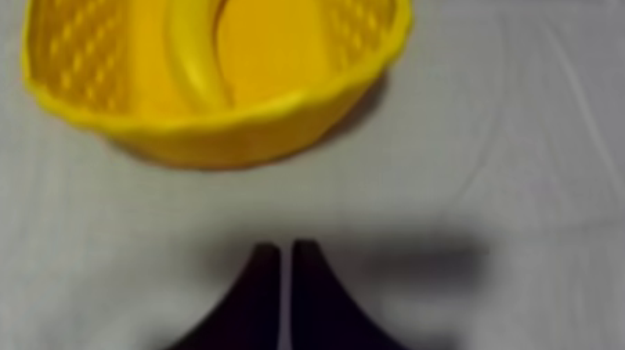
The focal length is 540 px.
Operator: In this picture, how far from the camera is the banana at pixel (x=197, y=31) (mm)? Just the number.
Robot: 325
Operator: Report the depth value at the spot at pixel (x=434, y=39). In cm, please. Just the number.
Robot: 34.6
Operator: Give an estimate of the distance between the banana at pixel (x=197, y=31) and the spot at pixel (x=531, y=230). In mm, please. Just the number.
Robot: 243
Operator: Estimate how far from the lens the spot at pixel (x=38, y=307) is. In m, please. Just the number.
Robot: 0.279
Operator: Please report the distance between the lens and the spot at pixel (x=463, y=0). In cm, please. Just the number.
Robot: 35.7
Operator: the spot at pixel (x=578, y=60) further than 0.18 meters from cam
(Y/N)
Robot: Y
